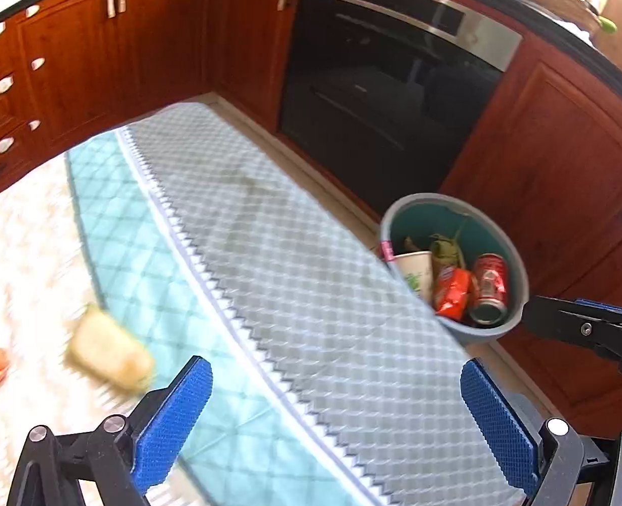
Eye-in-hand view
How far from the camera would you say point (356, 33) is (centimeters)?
60.4

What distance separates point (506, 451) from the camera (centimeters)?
6.1

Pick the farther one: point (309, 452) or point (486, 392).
point (309, 452)

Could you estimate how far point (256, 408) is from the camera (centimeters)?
18.6

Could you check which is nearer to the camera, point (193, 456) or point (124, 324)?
point (193, 456)

